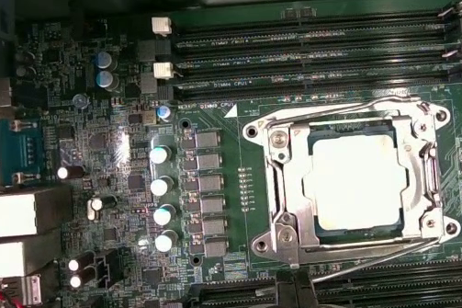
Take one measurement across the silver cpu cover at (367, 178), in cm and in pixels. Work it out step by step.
Actual size ≈ 8.3 cm
Edge pixels: (267, 189), (438, 171)
Size in the image = √((438 - 267)² + (189 - 171)²) = 172 px
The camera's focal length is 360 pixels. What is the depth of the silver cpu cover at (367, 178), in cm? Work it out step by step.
Depth = focal length · actual size / size in the image = 360 · 8.3 / 172 = 17.4 cm
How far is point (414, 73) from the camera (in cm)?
17.9
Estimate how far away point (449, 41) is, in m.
0.17
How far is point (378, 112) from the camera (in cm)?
17.6
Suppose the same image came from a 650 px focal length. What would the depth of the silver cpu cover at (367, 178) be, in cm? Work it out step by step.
Depth = focal length · actual size / size in the image = 650 · 8.3 / 172 = 31.4 cm
